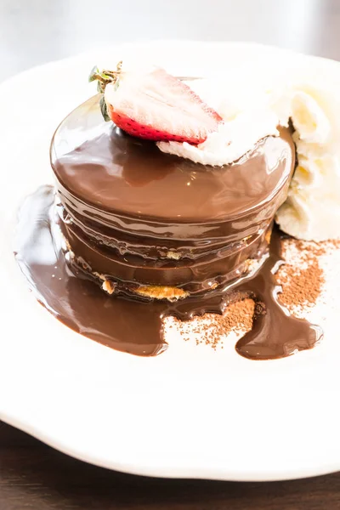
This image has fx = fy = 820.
camera range to the strawberry half at column 155, row 105 (cm)	28.4
the pancake at column 163, row 208 distance from viewpoint (cm)	27.7
real distance the spot at column 224, row 291 to the whipped cream at column 235, row 121 (cm)	6.5
the whipped cream at column 235, row 121 depth (from camera) (cm)	29.8
